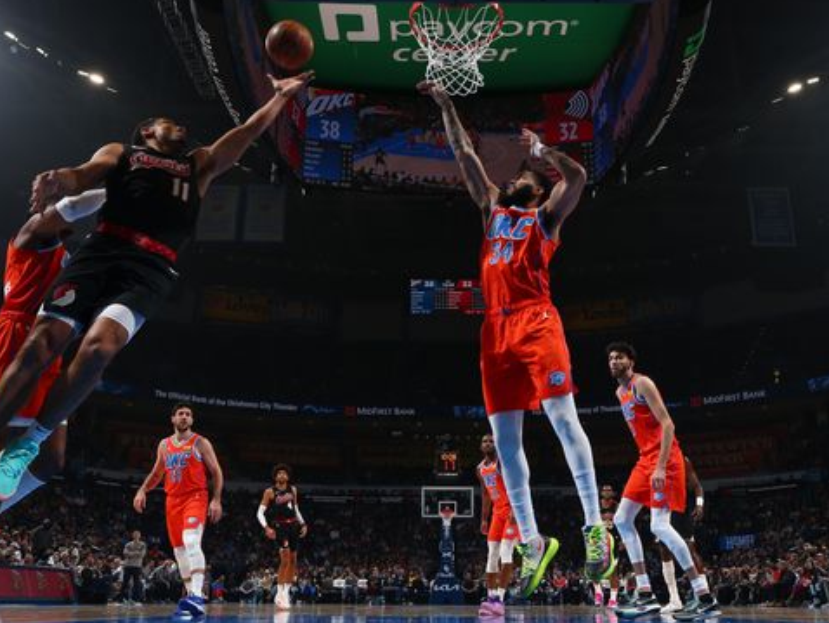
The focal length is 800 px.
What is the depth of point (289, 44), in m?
4.781
